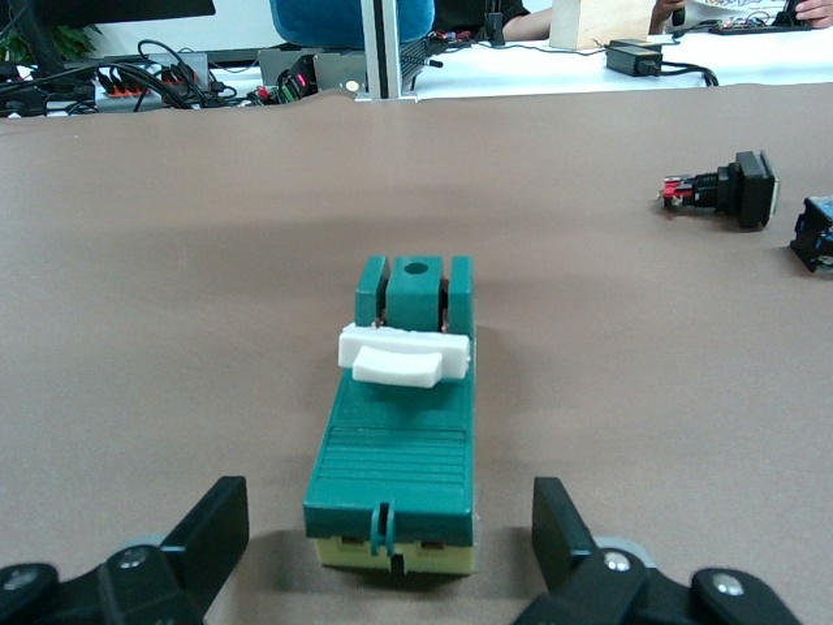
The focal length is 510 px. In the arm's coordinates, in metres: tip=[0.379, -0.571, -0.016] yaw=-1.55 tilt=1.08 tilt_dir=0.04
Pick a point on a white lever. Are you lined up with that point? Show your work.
White lever: pixel (404, 357)
Spot straight below the gripper: (388, 508)
Error right in the picture ≈ 0.007 m
Error up in the picture ≈ 0.019 m
Picture right, in the arm's axes = (cos(yaw), sin(yaw)) = (cos(-1.55), sin(-1.55)) = (0.021, -1.000)
Picture up, in the arm's axes = (-sin(yaw), cos(yaw)) = (1.000, 0.021)
Move = error right × picture right + error up × picture up = 0.007 × (0.021, -1.000) + 0.019 × (1.000, 0.021) = (0.019, -0.007) m
New position = tip + move = (0.379, -0.571) + (0.019, -0.007) = (0.398, -0.578) m
Length of the move = √(0.019² + (-0.007)²) = 0.02025 m
Lined up (within 0.02 m)? 0.02025 ≥ 0.02, so no
